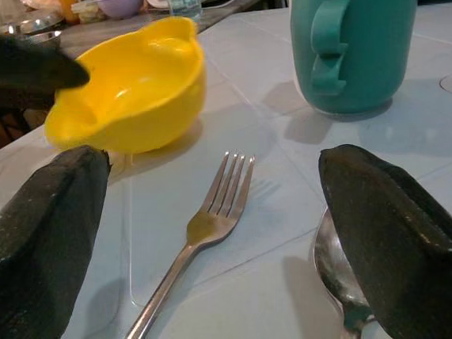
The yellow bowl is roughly 11 centimetres across.
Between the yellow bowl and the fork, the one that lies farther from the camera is the yellow bowl.
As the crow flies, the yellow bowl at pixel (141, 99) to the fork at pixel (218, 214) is 15 centimetres.
